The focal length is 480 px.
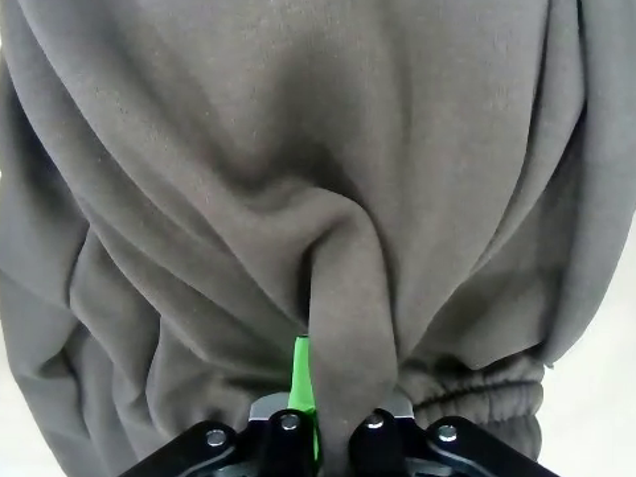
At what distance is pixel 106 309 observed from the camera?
157 mm

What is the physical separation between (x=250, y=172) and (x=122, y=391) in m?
0.120

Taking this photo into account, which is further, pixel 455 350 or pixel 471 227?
pixel 455 350

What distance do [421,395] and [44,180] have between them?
0.478ft

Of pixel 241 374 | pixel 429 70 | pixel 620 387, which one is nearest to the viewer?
pixel 429 70

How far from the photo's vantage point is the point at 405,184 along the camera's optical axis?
10.7cm

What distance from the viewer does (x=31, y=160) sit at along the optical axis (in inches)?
5.57

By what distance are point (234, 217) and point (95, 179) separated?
39 mm

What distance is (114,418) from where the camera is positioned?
20.9 centimetres

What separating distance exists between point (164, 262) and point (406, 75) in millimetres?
73

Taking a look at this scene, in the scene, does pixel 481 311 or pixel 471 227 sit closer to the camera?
pixel 471 227

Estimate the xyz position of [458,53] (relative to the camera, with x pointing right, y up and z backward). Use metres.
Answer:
(0.031, 0.041, -0.098)

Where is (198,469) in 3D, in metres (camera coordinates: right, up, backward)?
(-0.025, -0.050, -0.092)

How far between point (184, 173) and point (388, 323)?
2.26 inches

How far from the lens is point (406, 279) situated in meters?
0.112

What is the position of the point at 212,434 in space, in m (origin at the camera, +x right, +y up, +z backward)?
(-0.024, -0.045, -0.102)

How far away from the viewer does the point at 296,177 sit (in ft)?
0.355

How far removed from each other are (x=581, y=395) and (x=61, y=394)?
316 millimetres

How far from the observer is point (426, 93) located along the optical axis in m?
0.102

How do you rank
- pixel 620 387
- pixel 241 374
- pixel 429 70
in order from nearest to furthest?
pixel 429 70
pixel 241 374
pixel 620 387

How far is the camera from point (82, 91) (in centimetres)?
9.7

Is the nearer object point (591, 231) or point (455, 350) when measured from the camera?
point (591, 231)

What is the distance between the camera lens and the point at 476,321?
14.3 cm
